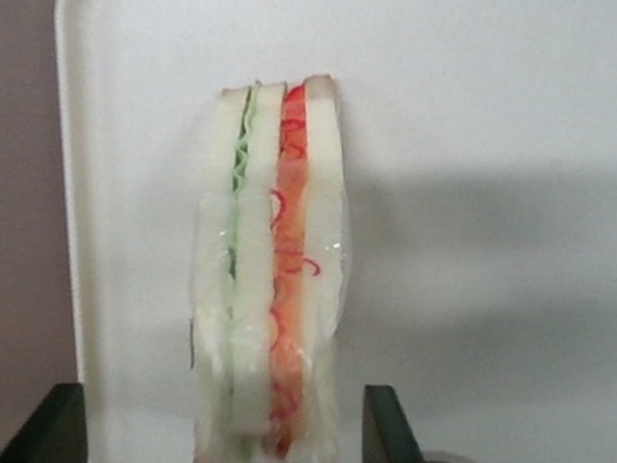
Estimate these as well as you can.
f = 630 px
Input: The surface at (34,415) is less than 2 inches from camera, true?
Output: No.
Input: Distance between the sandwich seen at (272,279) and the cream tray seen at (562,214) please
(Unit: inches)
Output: 5.3 inches.
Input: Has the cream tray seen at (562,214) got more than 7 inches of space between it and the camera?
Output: Yes.
